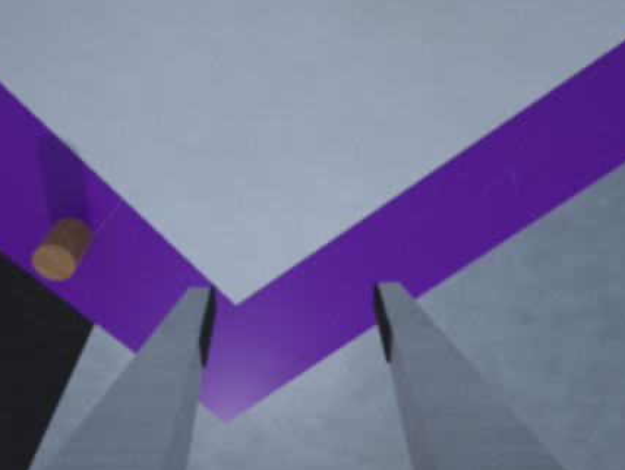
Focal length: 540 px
Pick the nearer of pixel (x=365, y=21) and pixel (x=608, y=385). Answer in a sentence. When pixel (x=365, y=21) and pixel (x=608, y=385) are compared by distance to the camera, the closer is pixel (x=365, y=21).
Where along the depth axis is pixel (x=356, y=186), counting from the camera (mm)? A rough figure will do. Answer in a sentence. The picture puts pixel (x=356, y=186) at a depth of 250 mm.
is the camera less than 450 mm away from the cylinder located at (x=62, y=249)
True or false? True.
